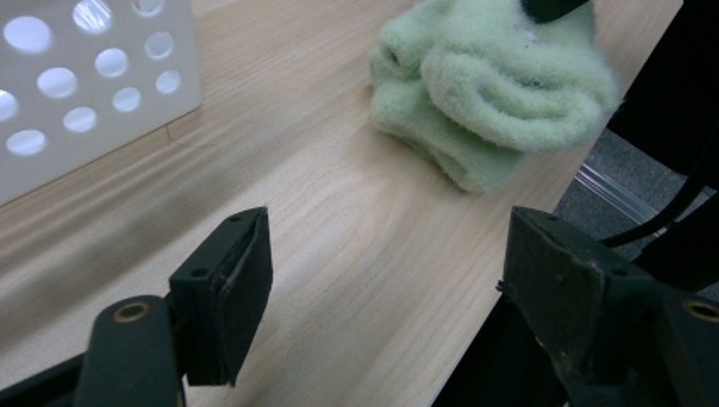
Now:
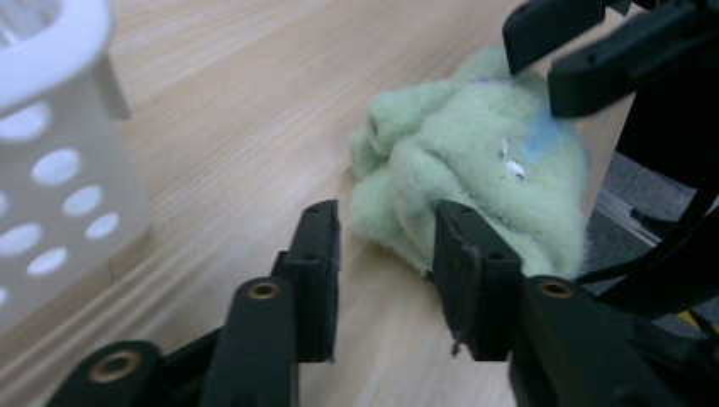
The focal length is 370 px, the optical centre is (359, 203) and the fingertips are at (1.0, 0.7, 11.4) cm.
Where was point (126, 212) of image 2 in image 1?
[186, 79]
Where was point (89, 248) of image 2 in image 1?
[156, 101]
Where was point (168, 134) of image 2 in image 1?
[217, 43]
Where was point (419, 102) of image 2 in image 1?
[421, 20]
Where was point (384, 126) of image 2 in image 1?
[402, 50]
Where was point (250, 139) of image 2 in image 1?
[286, 53]
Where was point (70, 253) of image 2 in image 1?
[142, 98]
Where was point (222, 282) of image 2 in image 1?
[257, 153]
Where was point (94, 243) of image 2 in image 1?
[161, 97]
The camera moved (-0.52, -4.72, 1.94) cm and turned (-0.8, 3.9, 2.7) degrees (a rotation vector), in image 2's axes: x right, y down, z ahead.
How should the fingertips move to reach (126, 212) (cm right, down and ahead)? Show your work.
Same point in image 1: (186, 79)
Lens distortion: small
Without the rotation = (186, 79) rotated by (0.8, -3.9, -2.7) degrees = (147, 78)
Disparity in y = 78 - 212 = -134 px
Pixels from centre = 78 - 203 = -125 px
Depth = (focal length · move down - pixels from centre · move ahead) / disparity = (370 · (-4.72) - (-125) · 1.94) / (-134) = (-1746.4 - (-242.5)) / (-134) = -1503.9 / (-134) = 11.2 cm
Right of the camera = (x - centre x) · depth / focal length = (126 - 359) · 11.2 / 370 = -7.1 cm
Down from the camera = (y - centre y) · depth / focal length = (212 - 203) · 11.2 / 370 = 0.3 cm
From the fingertips = (right, down, depth) - fingertips = (-7.1, 0.3, 11.2) - (1.0, 0.7, 11.4) = (-8.1, -0.4, -0.2) cm
Would closing now pinch that exact spot? no
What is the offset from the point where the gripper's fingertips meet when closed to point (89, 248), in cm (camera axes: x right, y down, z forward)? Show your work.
Same point in image 1: (156, 101)
Lens distortion: small
Without the rotation = (156, 101) rotated by (0.8, -3.9, -2.7) degrees = (116, 102)
Disparity in y = 102 - 248 = -146 px
Pixels from centre = 102 - 203 = -101 px
Depth = (focal length · move down - pixels from centre · move ahead) / disparity = (370 · (-4.72) - (-101) · 1.94) / (-146) = (-1746.4 - (-195.94)) / (-146) = -1550.46 / (-146) = 10.6 cm
Right of the camera ≈ -7.9 cm
Down from the camera ≈ 1.3 cm
From the fingertips = (right, down, depth) - fingertips = (-7.9, 1.3, 10.6) - (1.0, 0.7, 11.4) = (-8.9, 0.6, -0.8) cm
Would closing now pinch that exact spot? no
